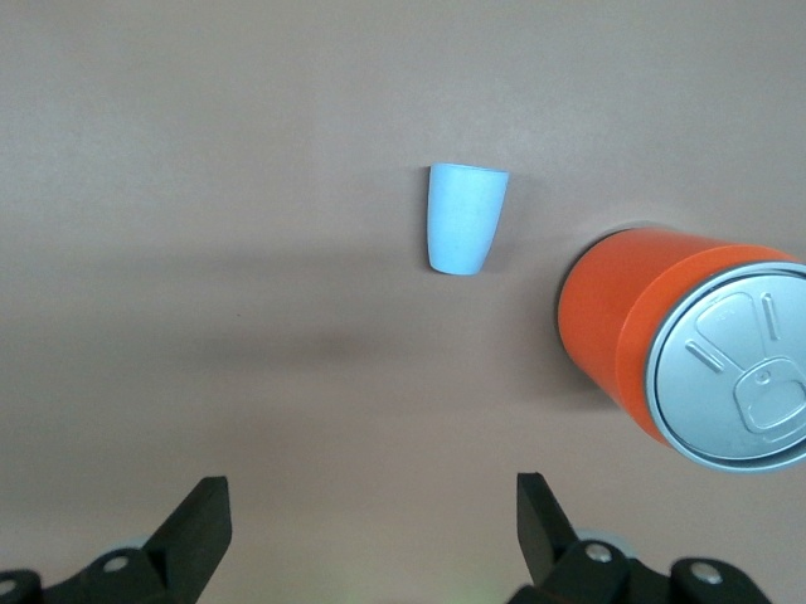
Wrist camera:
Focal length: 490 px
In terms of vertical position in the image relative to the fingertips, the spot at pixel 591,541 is further down.
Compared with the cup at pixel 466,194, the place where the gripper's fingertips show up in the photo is lower.
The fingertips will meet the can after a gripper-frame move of 8.4 inches to the right, 0.9 inches up and 7.3 inches forward.
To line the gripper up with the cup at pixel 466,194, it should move 2.8 inches to the right and 5.0 inches up.
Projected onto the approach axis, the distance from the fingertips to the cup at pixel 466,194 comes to 12.2 inches.
